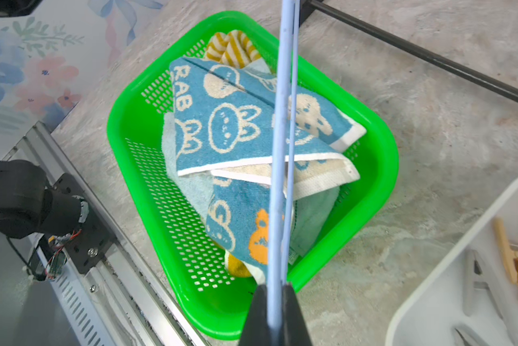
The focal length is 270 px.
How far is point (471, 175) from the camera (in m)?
0.320
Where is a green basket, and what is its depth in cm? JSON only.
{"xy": [213, 295], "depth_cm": 28.1}
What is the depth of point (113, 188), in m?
0.475
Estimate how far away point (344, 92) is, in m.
0.301
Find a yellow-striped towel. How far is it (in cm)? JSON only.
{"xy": [232, 49], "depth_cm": 40.1}
